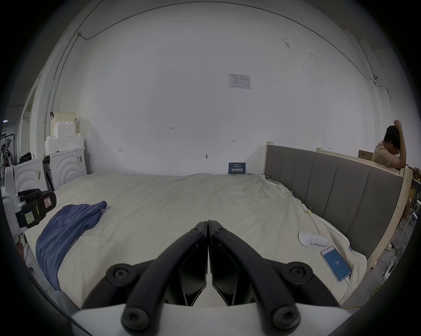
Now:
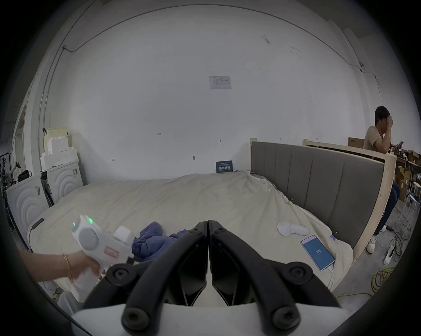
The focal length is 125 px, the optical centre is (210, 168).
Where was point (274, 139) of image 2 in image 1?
[289, 145]
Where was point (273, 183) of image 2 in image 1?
[290, 190]
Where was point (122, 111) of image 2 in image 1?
[135, 101]
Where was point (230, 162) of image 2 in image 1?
[243, 164]
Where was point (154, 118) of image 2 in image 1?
[168, 111]
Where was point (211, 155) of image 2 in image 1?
[224, 156]
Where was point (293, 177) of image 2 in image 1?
[314, 184]
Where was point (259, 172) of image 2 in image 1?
[274, 177]
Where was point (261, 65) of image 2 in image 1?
[280, 69]
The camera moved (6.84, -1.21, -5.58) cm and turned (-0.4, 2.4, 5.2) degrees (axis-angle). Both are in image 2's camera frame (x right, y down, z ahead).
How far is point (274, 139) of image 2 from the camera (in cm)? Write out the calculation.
Same point in image 1: (289, 145)
Lens distortion: too large to triangulate
Depth ≈ 129.6 cm
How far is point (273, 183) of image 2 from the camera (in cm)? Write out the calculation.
Same point in image 1: (290, 190)
Lens distortion: too large to triangulate
Depth ≈ 75.2 cm
